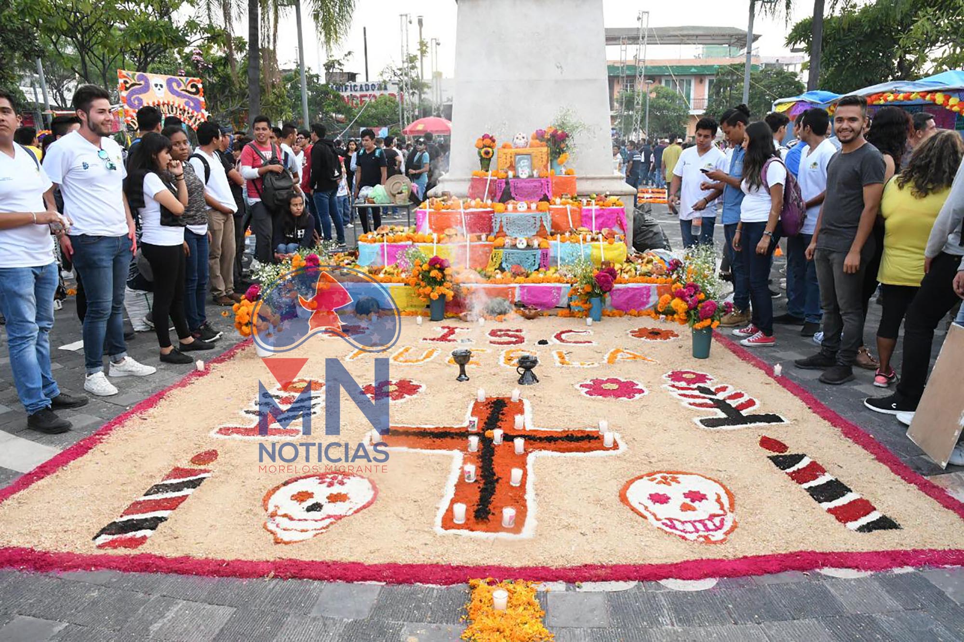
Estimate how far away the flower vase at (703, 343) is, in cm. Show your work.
Opposite edges: (702, 328), (702, 359)
Actual size ≈ 26.3 cm
Size in the image = 359 − 328 = 31 px
Focal length ≈ 650 px
Depth = focal length × actual size ÷ size in the image = 650 × 26.3 ÷ 31 = 551.5 cm
